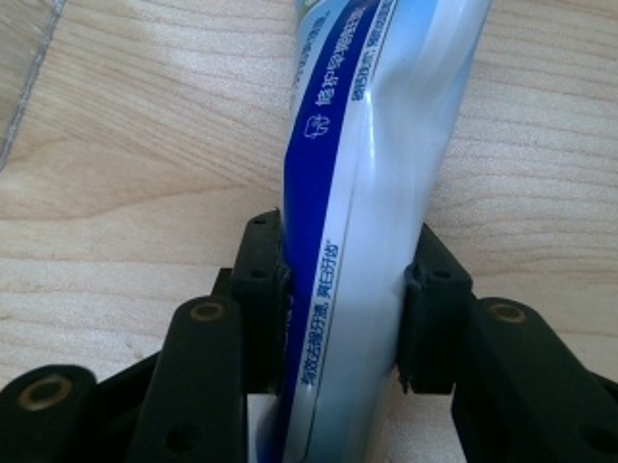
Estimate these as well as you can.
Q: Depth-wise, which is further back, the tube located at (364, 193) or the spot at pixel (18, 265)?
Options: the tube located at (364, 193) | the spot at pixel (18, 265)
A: the spot at pixel (18, 265)
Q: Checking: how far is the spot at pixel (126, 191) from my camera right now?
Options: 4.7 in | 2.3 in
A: 4.7 in
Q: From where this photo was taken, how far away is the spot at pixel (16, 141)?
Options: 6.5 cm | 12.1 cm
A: 12.1 cm
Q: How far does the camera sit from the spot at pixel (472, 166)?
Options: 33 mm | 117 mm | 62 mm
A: 117 mm
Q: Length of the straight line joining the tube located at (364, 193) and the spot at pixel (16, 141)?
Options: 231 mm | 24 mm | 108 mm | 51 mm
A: 108 mm
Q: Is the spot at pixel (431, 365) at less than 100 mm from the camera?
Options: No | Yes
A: Yes
